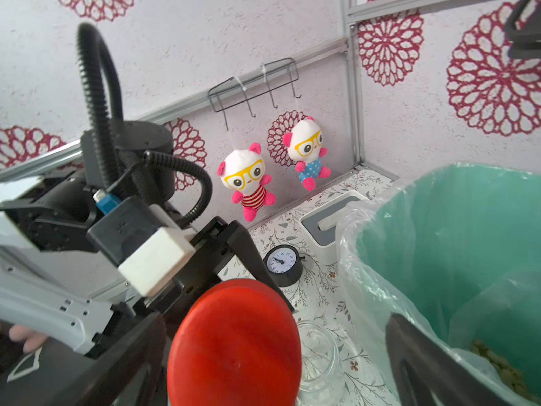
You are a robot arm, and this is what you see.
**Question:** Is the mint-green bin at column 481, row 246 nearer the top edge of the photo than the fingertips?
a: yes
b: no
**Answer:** a

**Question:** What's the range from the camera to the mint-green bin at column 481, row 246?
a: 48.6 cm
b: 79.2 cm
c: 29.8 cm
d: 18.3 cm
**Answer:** c

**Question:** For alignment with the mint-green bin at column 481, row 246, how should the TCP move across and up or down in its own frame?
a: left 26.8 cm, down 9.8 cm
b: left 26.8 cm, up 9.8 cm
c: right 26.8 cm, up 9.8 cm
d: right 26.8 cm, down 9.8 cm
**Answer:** d

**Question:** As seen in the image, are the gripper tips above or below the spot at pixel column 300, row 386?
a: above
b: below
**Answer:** a

